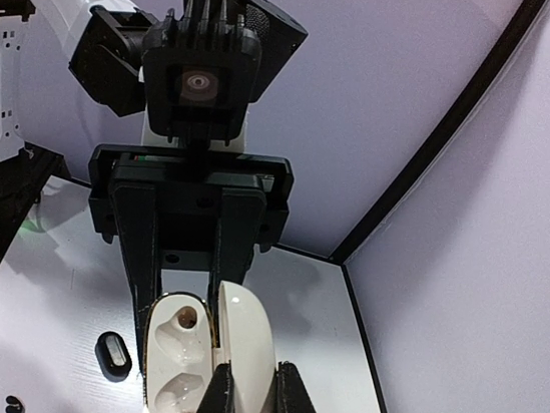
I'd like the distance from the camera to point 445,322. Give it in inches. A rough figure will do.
approximately 22 in
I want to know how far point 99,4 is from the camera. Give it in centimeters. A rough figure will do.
approximately 21 cm
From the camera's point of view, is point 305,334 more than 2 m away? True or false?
false
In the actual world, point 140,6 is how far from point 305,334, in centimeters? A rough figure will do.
approximately 67 cm
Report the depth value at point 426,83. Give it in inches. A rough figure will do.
approximately 25 in
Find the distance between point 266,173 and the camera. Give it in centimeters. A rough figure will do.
approximately 17 cm
